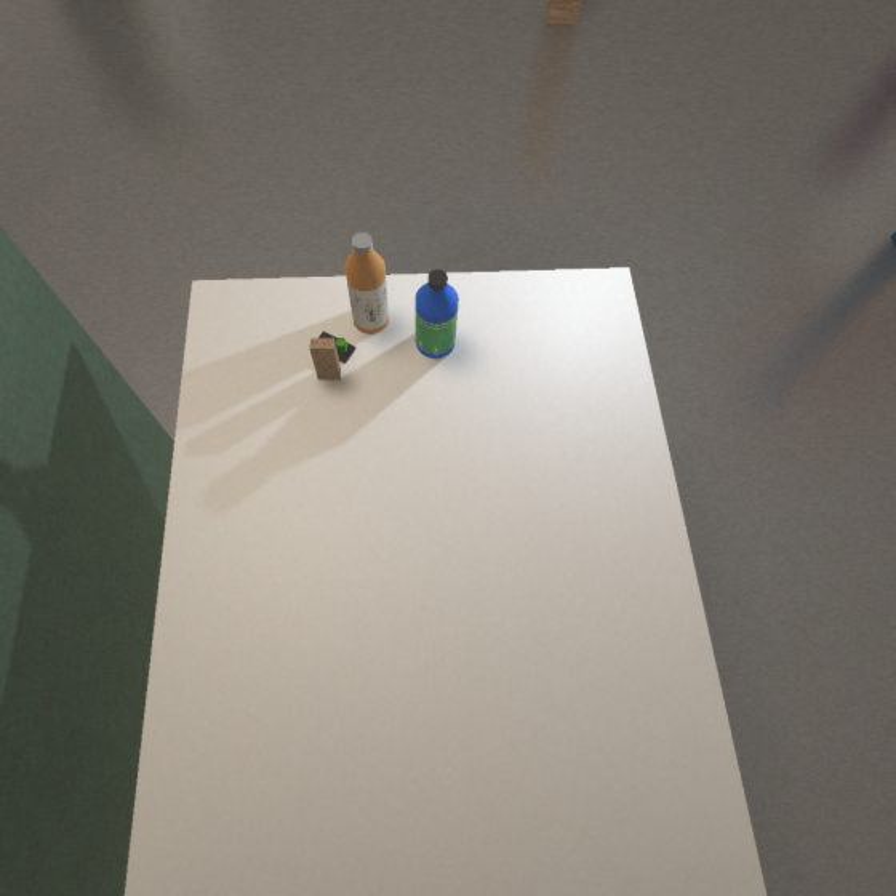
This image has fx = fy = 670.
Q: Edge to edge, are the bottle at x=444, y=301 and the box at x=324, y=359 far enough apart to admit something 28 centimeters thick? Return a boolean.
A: false
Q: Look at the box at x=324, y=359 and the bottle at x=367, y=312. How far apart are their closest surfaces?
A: 8 centimeters
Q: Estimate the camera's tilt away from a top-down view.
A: 24°
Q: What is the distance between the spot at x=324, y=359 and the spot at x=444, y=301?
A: 21 centimeters
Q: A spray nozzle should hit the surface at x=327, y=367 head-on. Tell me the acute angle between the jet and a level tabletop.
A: 0°
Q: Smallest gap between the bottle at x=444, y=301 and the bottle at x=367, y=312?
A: 6 centimeters
